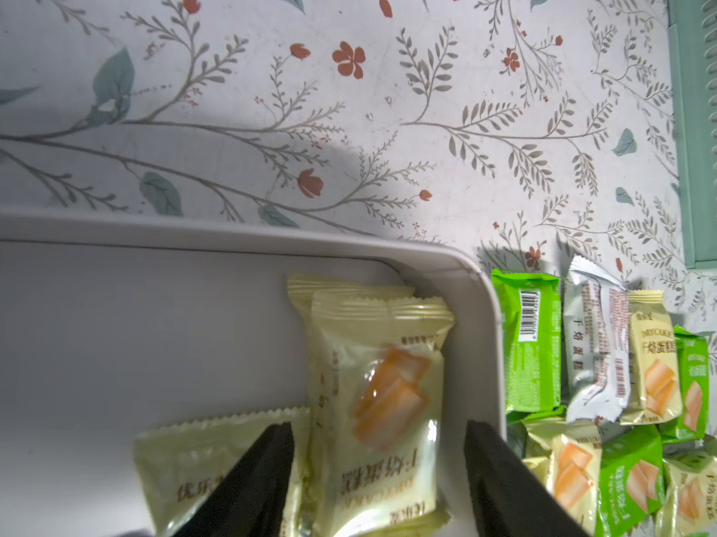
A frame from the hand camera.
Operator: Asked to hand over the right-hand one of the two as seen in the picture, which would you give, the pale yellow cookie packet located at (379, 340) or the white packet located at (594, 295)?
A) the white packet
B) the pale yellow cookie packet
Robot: A)
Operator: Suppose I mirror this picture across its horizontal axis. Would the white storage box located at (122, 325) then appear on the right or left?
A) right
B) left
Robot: B)
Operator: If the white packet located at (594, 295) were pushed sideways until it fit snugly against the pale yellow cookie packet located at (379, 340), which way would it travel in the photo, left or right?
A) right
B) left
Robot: B)
